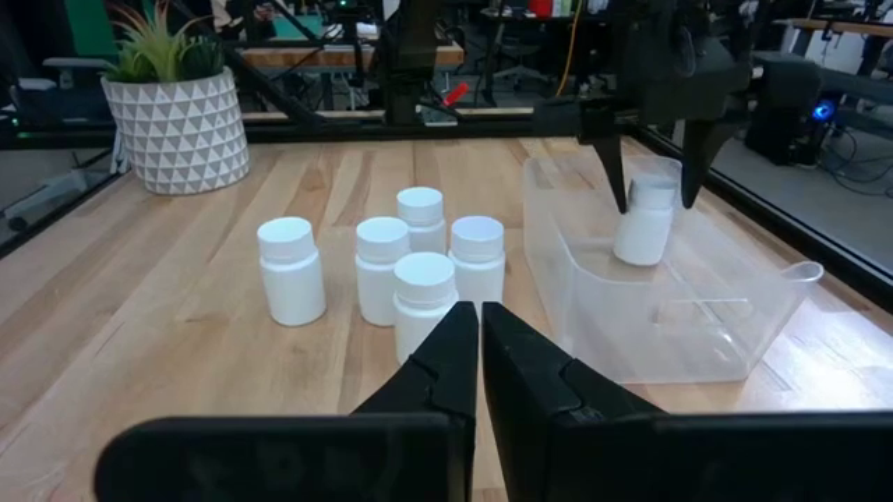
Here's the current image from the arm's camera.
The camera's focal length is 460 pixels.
Whether the round cap at [383, 232] is to the gripper's right. Return JSON. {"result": false}
Whether the outer bottle at [289, 253] is to the gripper's right. Return JSON. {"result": false}
Say the depth of the outer bottle at [289, 253]. Answer in cm. No need to be exact. Return JSON. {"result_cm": 30}
How far is the round cap at [383, 232] in front of your fingers, counting only the gripper's forward direction in cm? No need to be exact. Return JSON. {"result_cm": 19}
